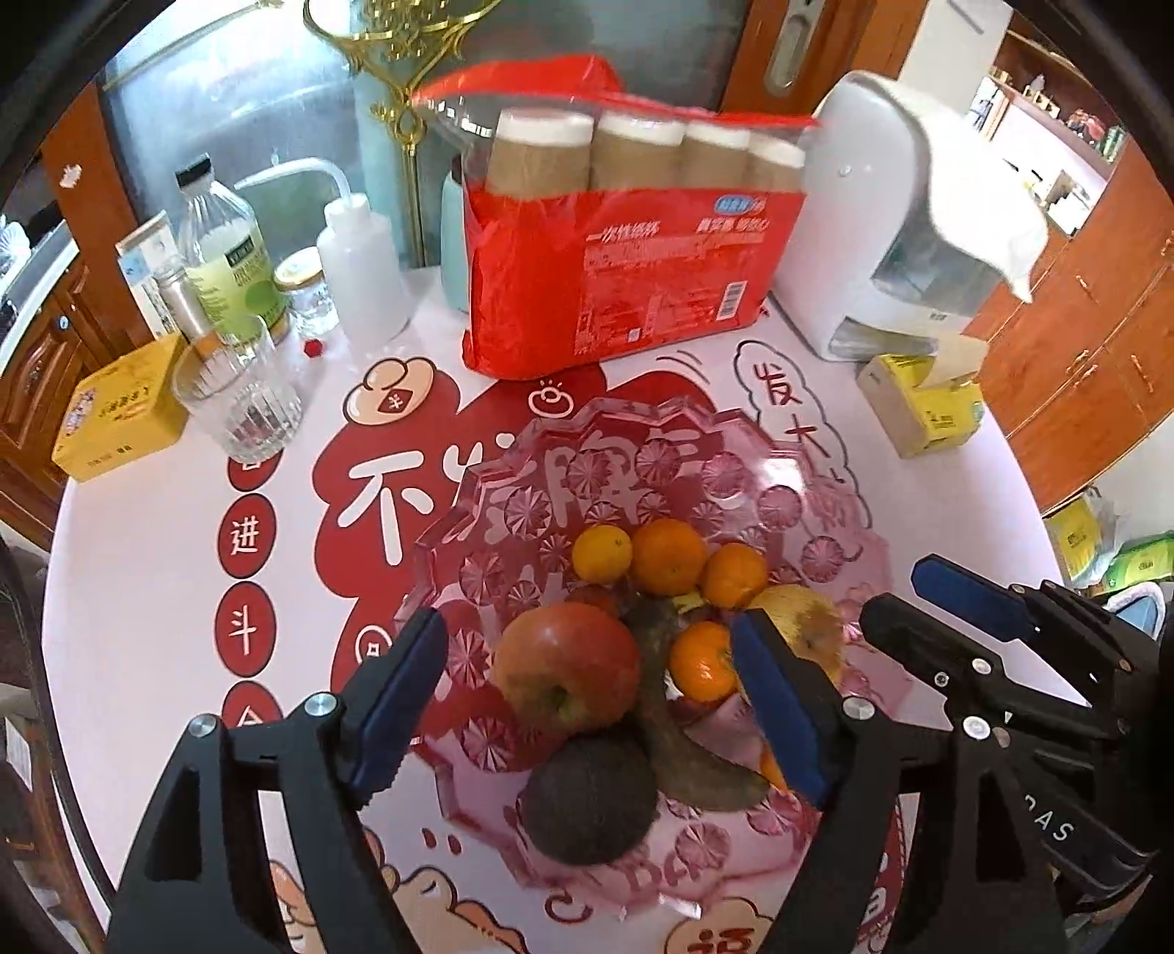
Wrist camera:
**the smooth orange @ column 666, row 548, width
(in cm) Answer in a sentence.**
For the smooth orange @ column 666, row 548, the width is 4.2 cm.

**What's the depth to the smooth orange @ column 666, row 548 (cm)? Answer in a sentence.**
From where the picture was taken, the smooth orange @ column 666, row 548 is about 24.2 cm away.

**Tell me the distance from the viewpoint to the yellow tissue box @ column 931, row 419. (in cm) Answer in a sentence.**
Measured from the camera, the yellow tissue box @ column 931, row 419 is 32.3 cm away.

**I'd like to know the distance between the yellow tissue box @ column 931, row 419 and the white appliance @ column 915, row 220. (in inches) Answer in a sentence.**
Between the yellow tissue box @ column 931, row 419 and the white appliance @ column 915, row 220, the distance is 7.2 in.

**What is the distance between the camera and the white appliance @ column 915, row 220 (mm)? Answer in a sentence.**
The white appliance @ column 915, row 220 is at a depth of 223 mm.

